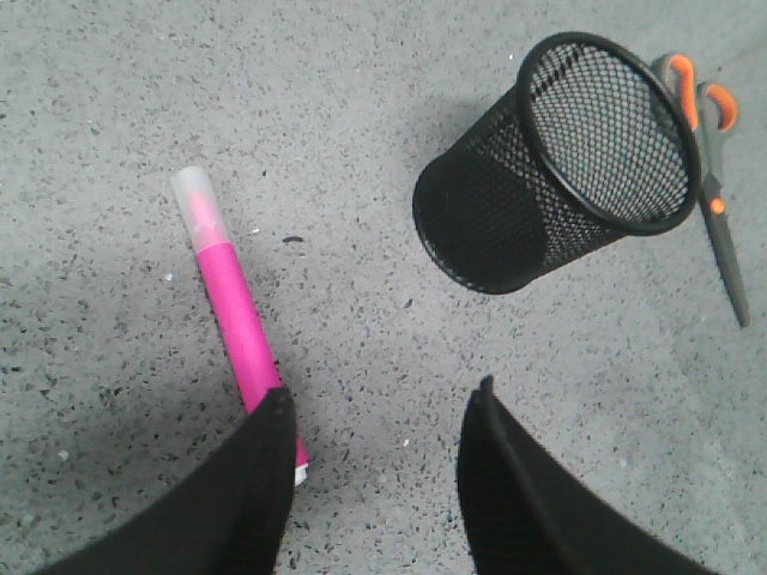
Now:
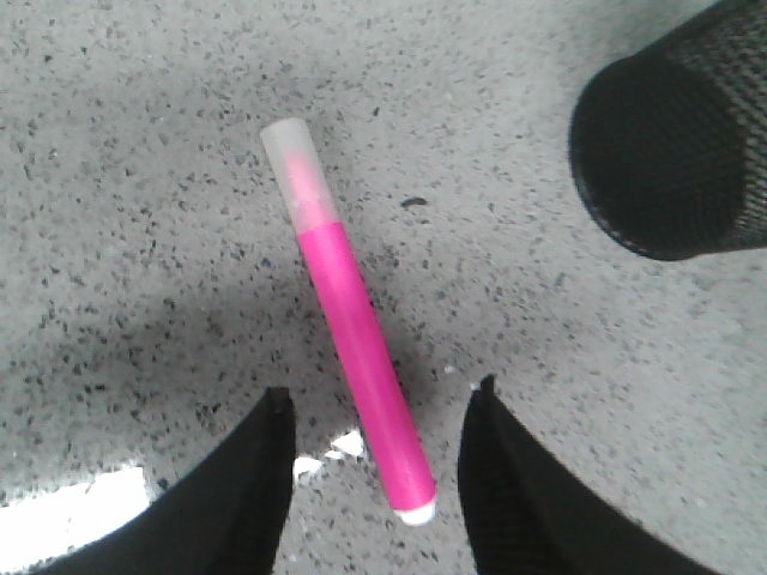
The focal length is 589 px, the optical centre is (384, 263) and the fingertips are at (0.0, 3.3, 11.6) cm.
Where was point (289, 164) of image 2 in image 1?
[192, 199]
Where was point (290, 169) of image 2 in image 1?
[193, 203]
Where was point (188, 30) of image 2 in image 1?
[118, 106]
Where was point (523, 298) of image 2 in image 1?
[380, 316]
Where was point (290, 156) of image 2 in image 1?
[193, 193]
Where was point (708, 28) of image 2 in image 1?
[492, 133]
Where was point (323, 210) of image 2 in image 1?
[218, 233]
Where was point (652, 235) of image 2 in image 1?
[477, 273]
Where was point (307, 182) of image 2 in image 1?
[206, 213]
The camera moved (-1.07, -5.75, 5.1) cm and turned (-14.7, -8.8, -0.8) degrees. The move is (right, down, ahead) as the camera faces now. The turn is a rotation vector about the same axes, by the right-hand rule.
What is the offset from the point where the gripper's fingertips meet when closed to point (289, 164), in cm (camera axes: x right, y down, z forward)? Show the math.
In image 1: (192, 199)
Lens distortion: small
With the camera's turn undone = (192, 199) rotated by (14.7, 8.8, 0.8) degrees = (282, 41)
Parallax in y = 41 - 164 = -123 px
Pixels from centre = 41 - 263 = -222 px
Depth = (focal length · move down - pixels from centre · move ahead) / parallax = (589 · (-5.75) - (-222) · 5.1) / (-123) = (-3386.75 - (-1132.2)) / (-123) = -2254.55 / (-123) = 18.3 cm
Right of the camera = (x - centre x) · depth / focal length = (289 - 384) · 18.3 / 589 = -3.0 cm
Down from the camera = (y - centre y) · depth / focal length = (164 - 263) · 18.3 / 589 = -3.1 cm
From the fingertips = (right, down, depth) - fingertips = (-3.0, -3.1, 18.3) - (0.0, 3.3, 11.6) = (-3.0, -6.4, 6.7) cm
Between the fingers? no
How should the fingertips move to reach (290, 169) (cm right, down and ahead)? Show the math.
In image 1: (193, 203)
Lens distortion: small
With the camera's turn undone = (193, 203) rotated by (14.7, 8.8, 0.8) degrees = (283, 46)
Parallax in y = 46 - 169 = -123 px
Pixels from centre = 46 - 263 = -217 px
Depth = (focal length · move down - pixels from centre · move ahead) / parallax = (589 · (-5.75) - (-217) · 5.1) / (-123) = (-3386.75 - (-1106.7)) / (-123) = -2280.05 / (-123) = 18.5 cm
Right of the camera = (x - centre x) · depth / focal length = (290 - 384) · 18.5 / 589 = -3.0 cm
Down from the camera = (y - centre y) · depth / focal length = (169 - 263) · 18.5 / 589 = -3.0 cm
From the fingertips = (right, down, depth) - fingertips = (-3.0, -3.0, 18.5) - (0.0, 3.3, 11.6) = (-3.0, -6.3, 6.9) cm
Between the fingers? no
